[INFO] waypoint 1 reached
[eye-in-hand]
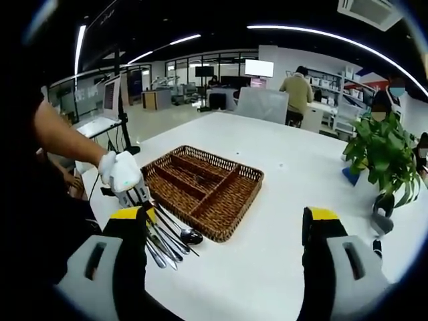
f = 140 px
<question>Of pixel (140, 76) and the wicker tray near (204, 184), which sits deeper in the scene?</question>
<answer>Pixel (140, 76).</answer>
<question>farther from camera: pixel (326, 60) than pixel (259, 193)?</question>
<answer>Yes.</answer>
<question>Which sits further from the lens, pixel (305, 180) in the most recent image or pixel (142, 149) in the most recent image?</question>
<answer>Pixel (142, 149) in the most recent image.</answer>
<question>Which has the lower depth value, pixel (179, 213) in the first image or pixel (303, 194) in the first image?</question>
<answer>Pixel (179, 213) in the first image.</answer>
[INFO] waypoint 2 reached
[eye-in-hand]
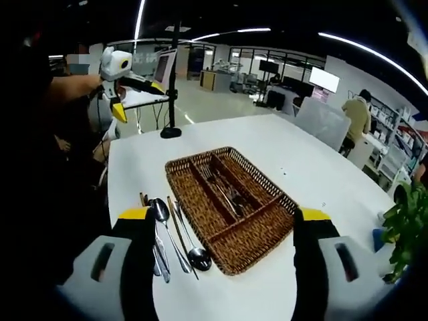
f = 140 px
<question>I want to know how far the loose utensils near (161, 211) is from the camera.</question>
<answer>30.7 cm.</answer>
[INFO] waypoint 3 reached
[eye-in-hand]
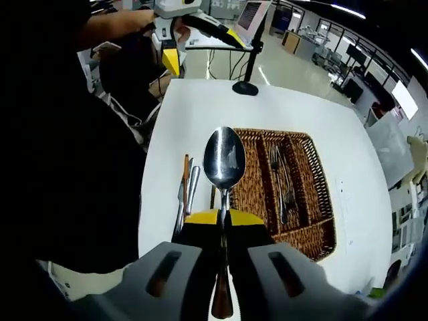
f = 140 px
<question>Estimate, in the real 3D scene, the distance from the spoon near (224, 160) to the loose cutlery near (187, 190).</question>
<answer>19.8 cm.</answer>
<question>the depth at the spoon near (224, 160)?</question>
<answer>13.5 cm.</answer>
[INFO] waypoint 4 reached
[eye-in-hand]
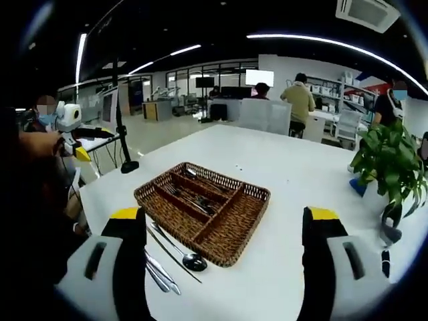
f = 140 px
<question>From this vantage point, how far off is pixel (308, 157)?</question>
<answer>67.7 cm.</answer>
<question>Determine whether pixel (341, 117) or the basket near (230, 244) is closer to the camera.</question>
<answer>The basket near (230, 244).</answer>
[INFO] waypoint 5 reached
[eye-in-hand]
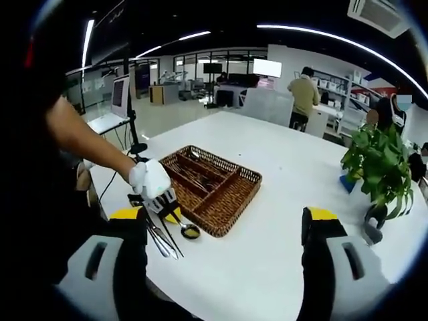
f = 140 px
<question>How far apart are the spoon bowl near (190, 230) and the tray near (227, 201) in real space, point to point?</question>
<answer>15.5 cm.</answer>
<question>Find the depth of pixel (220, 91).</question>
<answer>447.2 cm.</answer>
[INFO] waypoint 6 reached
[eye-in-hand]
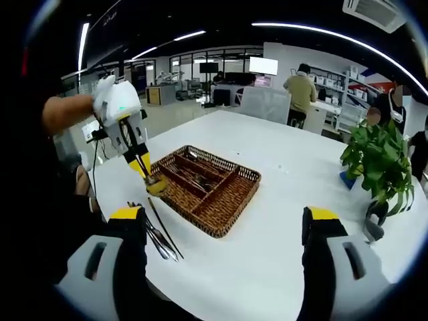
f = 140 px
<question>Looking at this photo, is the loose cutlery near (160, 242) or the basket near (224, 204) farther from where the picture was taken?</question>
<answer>The basket.</answer>
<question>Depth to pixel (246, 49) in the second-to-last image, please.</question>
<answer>478.0 cm.</answer>
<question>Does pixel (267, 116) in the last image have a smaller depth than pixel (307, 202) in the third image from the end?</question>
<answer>No.</answer>
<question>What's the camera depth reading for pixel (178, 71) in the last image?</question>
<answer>545.3 cm.</answer>
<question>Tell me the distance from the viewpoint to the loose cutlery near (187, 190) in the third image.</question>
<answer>29.9 cm.</answer>
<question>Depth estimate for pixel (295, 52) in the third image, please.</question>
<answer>342.7 cm.</answer>
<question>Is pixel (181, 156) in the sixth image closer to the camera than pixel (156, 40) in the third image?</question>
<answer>No.</answer>
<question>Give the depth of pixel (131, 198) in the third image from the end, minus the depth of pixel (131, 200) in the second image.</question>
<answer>8.9 cm.</answer>
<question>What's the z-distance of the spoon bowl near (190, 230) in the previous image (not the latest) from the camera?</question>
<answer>30.2 cm.</answer>
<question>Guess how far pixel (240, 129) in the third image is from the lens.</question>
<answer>33.9 cm.</answer>
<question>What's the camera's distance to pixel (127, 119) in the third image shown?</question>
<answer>68.6 cm.</answer>
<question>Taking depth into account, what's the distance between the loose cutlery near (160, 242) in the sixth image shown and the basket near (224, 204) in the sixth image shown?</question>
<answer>22.0 cm.</answer>
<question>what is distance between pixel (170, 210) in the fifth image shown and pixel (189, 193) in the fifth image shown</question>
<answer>12.1 cm.</answer>
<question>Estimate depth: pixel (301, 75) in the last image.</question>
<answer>172.6 cm.</answer>
